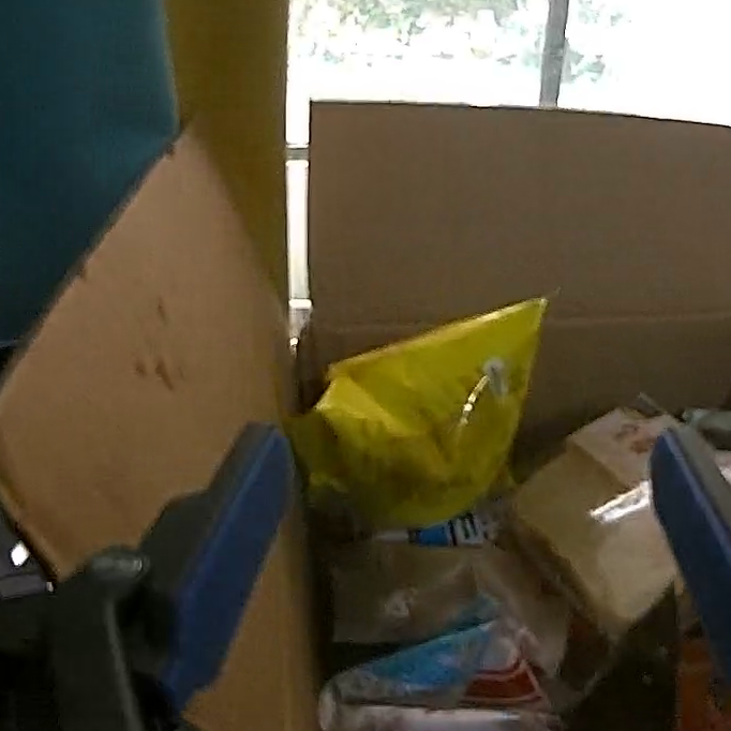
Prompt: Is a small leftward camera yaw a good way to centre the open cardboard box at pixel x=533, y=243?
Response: No.

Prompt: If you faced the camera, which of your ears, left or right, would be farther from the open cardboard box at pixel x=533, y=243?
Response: Right.

